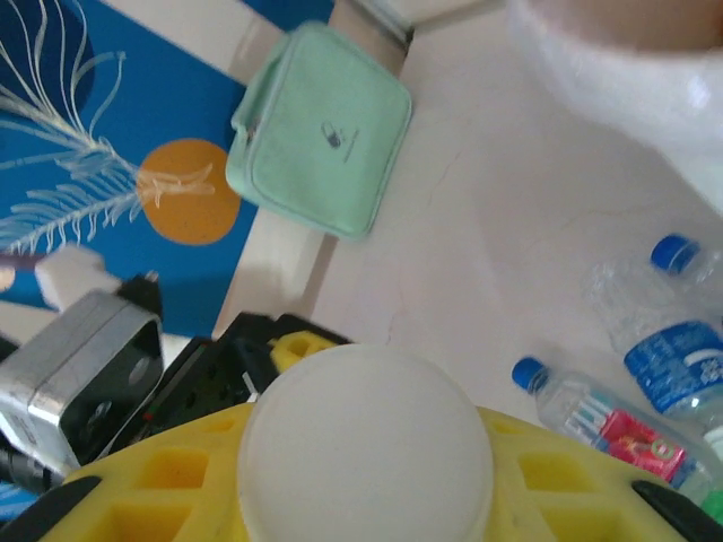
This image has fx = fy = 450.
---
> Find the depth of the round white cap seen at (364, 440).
7.2 cm
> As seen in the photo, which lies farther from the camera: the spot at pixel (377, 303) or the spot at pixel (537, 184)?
The spot at pixel (377, 303)
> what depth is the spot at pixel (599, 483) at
7.0 cm
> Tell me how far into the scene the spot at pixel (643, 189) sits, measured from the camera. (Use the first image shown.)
41.4 cm
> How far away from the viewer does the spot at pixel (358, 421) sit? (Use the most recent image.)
7.5 cm
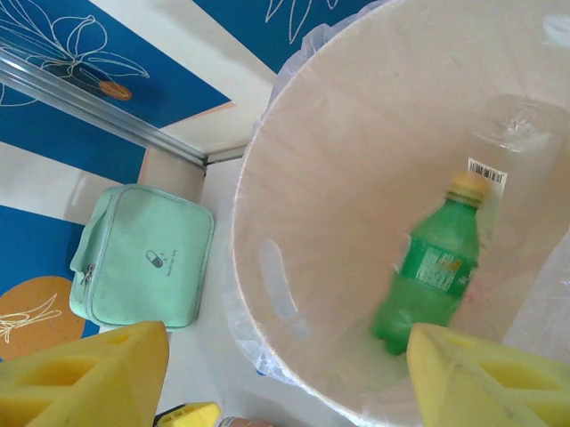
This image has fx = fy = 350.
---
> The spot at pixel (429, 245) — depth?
28.9 cm
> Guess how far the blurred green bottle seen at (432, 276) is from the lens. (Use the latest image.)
28.6 cm
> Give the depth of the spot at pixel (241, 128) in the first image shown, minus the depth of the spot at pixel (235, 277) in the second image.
32.9 cm
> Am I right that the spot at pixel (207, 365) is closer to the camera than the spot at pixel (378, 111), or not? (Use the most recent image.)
No
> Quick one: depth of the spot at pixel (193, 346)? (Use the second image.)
70.8 cm
